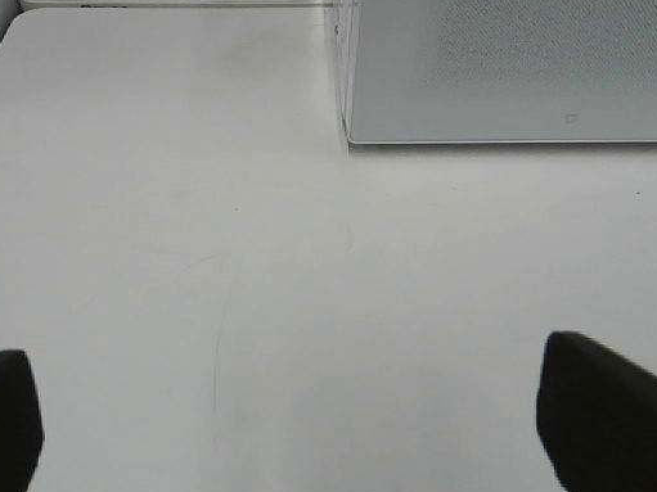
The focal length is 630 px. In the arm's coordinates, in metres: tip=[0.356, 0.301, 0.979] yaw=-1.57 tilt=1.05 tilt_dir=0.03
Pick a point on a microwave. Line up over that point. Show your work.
Microwave: pixel (457, 54)
Spot straight below the gripper: below the picture
Gap right in the picture ≈ 0.113 m
Gap up in the picture ≈ 0.338 m
Picture right, in the arm's axes = (cos(yaw), sin(yaw)) = (cos(-1.57), sin(-1.57)) = (0.001, -1.000)
Picture up, in the arm's axes = (-sin(yaw), cos(yaw)) = (1.000, 0.001)
Move = gap right × picture right + gap up × picture up = 0.113 × (0.001, -1.000) + 0.338 × (1.000, 0.001) = (0.338, -0.113) m
New position = tip + move = (0.356, 0.301) + (0.338, -0.113) = (0.694, 0.188) m
Length of the move = √(0.338² + (-0.113)²) = 0.356 m
Lined up to begin with (within 0.02 m)? 0.356 ≥ 0.02, so no
